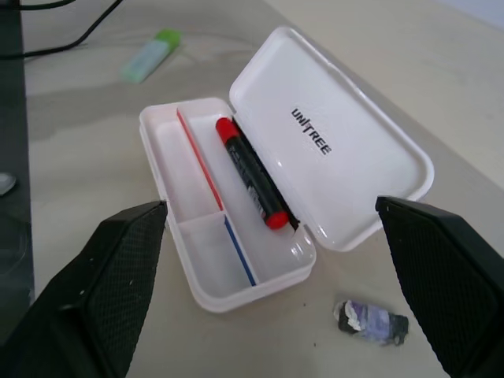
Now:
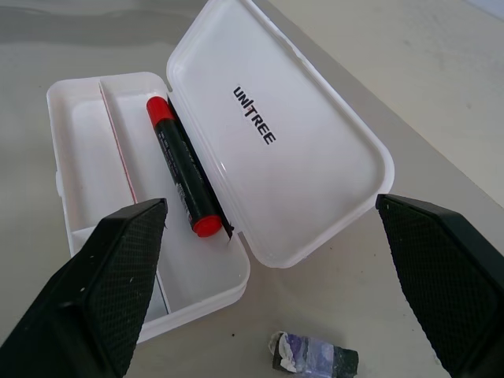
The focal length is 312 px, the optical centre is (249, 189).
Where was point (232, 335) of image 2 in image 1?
[304, 304]
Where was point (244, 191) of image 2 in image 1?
[307, 192]
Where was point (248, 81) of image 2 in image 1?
[305, 103]
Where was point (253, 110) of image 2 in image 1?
[310, 127]
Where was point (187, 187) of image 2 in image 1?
[258, 190]
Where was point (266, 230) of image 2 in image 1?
[328, 221]
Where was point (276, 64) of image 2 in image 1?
[329, 90]
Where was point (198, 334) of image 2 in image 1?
[278, 303]
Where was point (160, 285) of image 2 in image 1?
[245, 266]
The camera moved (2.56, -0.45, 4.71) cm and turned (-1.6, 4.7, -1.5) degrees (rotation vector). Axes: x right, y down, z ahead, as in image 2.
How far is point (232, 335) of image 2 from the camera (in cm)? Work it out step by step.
In image 1: (304, 304)
Lens distortion: small
With the camera's turn undone = (304, 304) rotated by (1.6, -4.7, 1.5) degrees = (275, 294)
Parallax in x = 275 − 232 = 43 px
Pixels from centre = 275 − 249 = 26 px
Depth = (focal length × move right − pixels from centre × move ahead) ÷ parallax = (312 × 2.56 − 26 × 4.71) ÷ 43 = (798.72 − 122.46) ÷ 43 = 676.26 ÷ 43 = 15.7 cm
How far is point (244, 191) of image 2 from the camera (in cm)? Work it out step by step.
In image 1: (307, 192)
Lens distortion: small
With the camera's turn undone = (307, 192) rotated by (1.6, -4.7, 1.5) degrees = (281, 184)
Parallax in x = 281 − 244 = 37 px
Pixels from centre = 281 − 249 = 32 px
Depth = (focal length × move right − pixels from centre × move ahead) ÷ parallax = (312 × 2.56 − 32 × 4.71) ÷ 37 = (798.72 − 150.72) ÷ 37 = 648 ÷ 37 = 17.5 cm
